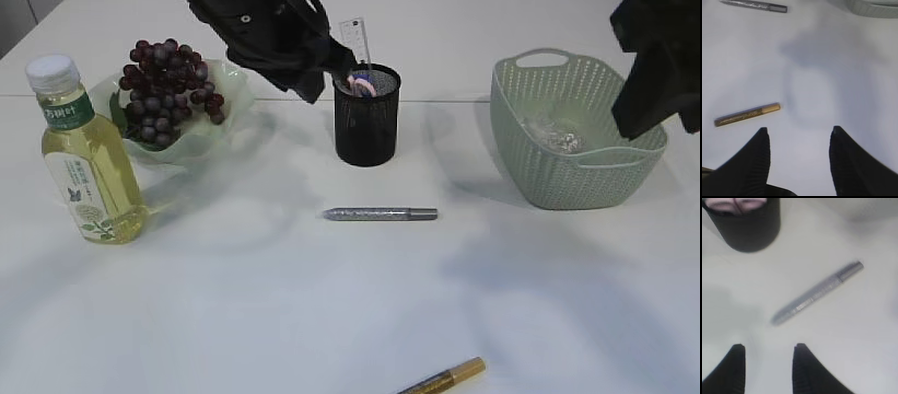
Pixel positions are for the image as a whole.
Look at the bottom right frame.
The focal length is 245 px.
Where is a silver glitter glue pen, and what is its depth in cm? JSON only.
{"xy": [818, 292], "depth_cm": 30.1}
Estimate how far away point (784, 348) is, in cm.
29.6
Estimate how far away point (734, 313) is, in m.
0.308
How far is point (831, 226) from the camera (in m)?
0.316
